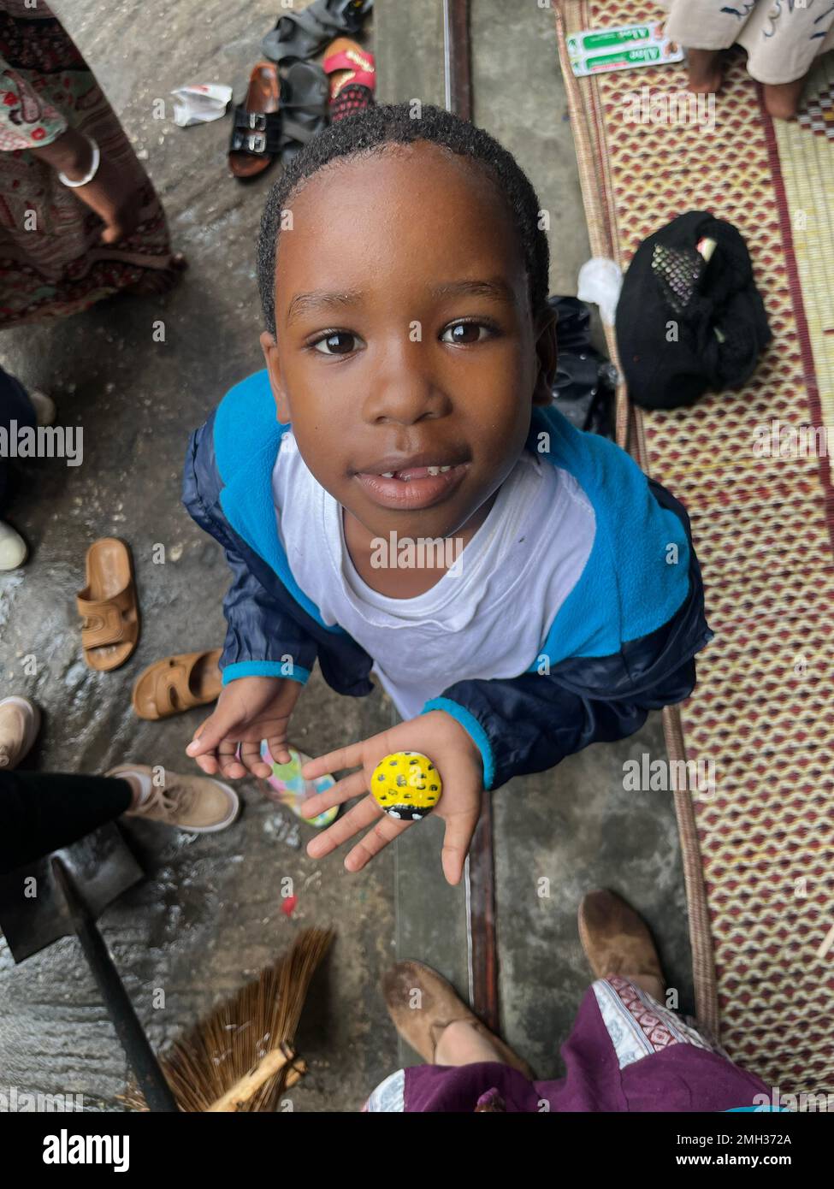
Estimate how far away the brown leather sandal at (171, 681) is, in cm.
222.3
